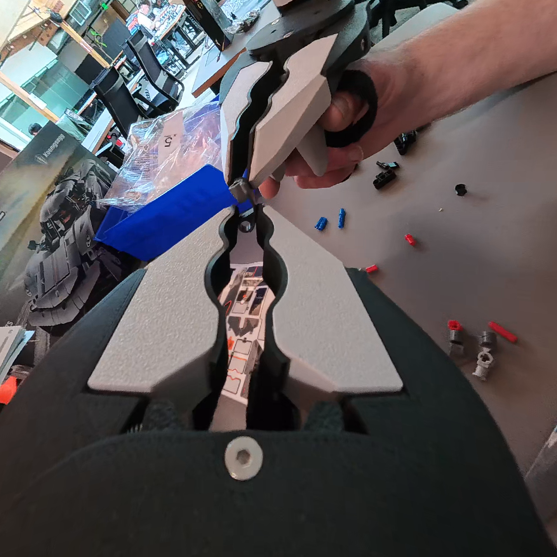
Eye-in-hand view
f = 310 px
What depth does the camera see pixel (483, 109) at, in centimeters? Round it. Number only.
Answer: 31
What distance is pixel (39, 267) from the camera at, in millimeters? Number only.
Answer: 428
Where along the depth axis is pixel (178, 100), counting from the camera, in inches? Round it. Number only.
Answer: 112
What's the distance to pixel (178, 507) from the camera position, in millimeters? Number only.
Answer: 47
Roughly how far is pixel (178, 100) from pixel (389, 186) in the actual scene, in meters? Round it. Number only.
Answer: 3.25
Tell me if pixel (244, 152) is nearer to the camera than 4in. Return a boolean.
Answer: false
